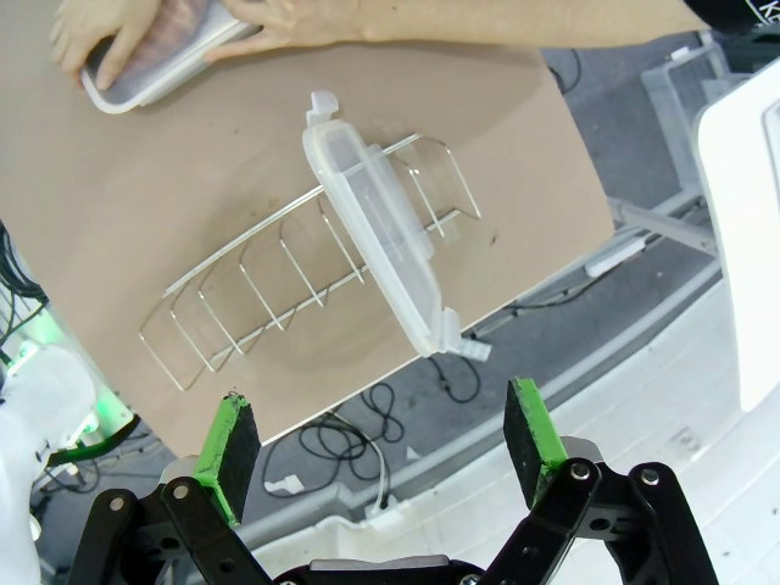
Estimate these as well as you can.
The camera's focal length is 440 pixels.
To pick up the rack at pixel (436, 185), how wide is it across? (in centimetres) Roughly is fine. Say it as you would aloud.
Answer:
Ten centimetres.
